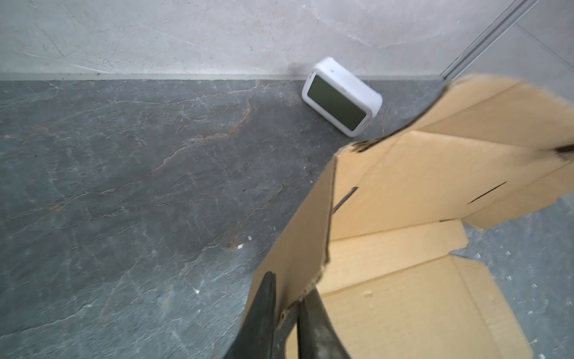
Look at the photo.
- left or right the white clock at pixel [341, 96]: right
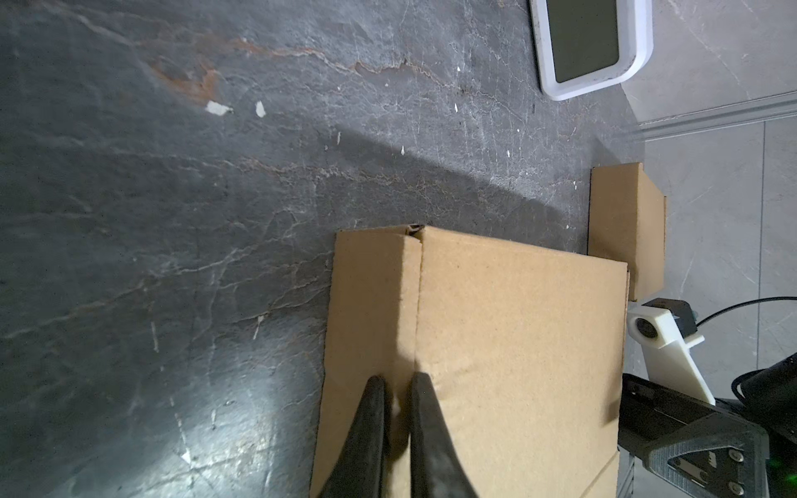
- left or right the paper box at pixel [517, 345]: right
